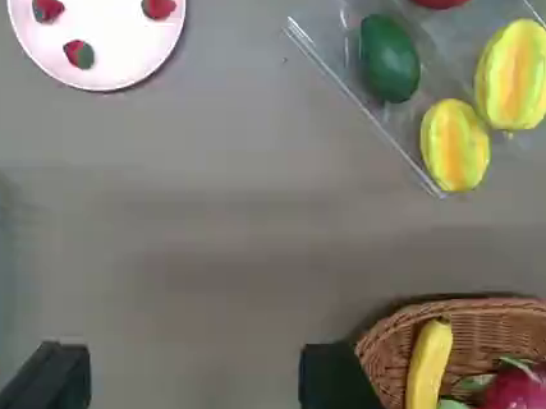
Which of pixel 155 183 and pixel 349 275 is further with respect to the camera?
pixel 349 275

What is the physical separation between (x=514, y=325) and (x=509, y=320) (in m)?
0.01

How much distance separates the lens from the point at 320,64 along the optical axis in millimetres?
594

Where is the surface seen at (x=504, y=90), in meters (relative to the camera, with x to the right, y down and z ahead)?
(0.216, -0.108, 0.481)

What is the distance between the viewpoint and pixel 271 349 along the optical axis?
66.6 cm

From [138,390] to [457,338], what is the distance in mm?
427

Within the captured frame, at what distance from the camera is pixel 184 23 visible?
56.7 centimetres

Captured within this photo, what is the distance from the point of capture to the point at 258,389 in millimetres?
677

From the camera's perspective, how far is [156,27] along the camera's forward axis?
0.56 metres

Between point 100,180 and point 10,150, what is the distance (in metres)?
0.11

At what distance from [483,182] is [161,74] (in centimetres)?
42.3

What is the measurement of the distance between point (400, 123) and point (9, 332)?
569 mm

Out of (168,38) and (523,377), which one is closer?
(168,38)

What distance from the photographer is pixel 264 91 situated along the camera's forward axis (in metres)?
0.59

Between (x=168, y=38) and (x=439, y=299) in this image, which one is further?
(x=439, y=299)

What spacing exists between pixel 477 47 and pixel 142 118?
411 millimetres

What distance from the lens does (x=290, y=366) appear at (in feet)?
2.21

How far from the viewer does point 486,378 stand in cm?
67.2

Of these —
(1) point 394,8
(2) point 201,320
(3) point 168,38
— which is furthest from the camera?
(2) point 201,320

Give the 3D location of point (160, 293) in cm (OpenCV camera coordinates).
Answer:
(-14.6, 11.5, 63.3)

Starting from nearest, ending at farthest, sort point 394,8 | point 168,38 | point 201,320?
point 168,38
point 394,8
point 201,320

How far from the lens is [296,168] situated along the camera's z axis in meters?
0.62

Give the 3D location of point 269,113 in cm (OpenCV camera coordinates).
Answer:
(-0.5, -11.1, 60.0)
